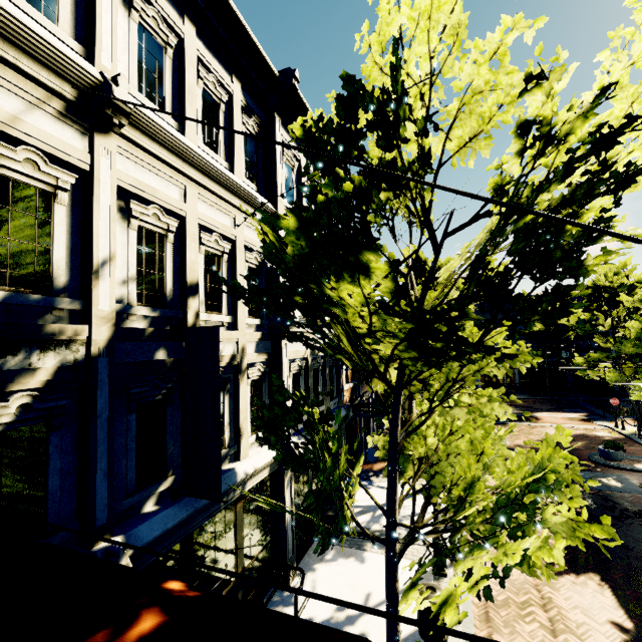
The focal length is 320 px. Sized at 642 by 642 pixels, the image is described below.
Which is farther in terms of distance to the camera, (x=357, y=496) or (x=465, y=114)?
(x=357, y=496)

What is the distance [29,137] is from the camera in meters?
3.97

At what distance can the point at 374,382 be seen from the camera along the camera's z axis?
6.73 m

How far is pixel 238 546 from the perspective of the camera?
7305 millimetres

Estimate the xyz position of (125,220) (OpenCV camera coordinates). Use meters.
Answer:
(-3.22, -1.66, 5.30)

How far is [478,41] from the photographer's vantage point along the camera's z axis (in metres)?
4.18

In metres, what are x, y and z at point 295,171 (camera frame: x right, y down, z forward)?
(-0.87, -5.10, 10.91)

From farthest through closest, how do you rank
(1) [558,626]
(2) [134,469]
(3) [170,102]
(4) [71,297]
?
1. (1) [558,626]
2. (3) [170,102]
3. (2) [134,469]
4. (4) [71,297]

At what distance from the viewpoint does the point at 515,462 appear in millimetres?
4203

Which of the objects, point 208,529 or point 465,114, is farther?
point 208,529

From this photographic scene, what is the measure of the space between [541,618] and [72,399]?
10715 mm

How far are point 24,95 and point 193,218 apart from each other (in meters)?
2.82

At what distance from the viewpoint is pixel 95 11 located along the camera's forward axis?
191 inches

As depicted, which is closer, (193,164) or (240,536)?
(193,164)

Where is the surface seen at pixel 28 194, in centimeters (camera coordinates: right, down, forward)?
(-370, -161, 406)

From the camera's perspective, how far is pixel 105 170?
484cm

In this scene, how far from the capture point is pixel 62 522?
418 centimetres

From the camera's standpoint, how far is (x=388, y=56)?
494cm

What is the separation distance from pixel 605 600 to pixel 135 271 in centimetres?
1288

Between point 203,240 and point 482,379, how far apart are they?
40144mm

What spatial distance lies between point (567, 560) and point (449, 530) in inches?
329

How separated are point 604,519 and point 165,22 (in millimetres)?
10409

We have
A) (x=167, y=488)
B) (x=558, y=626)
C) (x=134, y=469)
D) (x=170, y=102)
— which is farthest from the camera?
(x=558, y=626)
